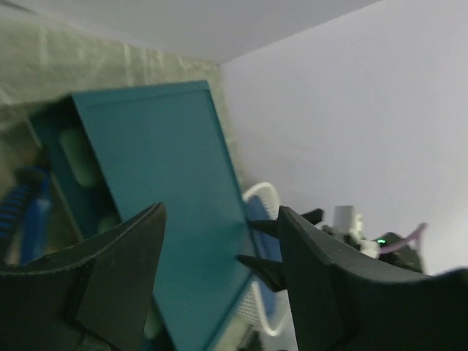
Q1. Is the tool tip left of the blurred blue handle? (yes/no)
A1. no

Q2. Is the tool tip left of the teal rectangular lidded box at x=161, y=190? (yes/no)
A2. no

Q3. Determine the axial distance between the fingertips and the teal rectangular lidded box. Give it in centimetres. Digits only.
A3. 11.2

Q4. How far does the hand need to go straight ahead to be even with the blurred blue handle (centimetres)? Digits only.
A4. 5.2

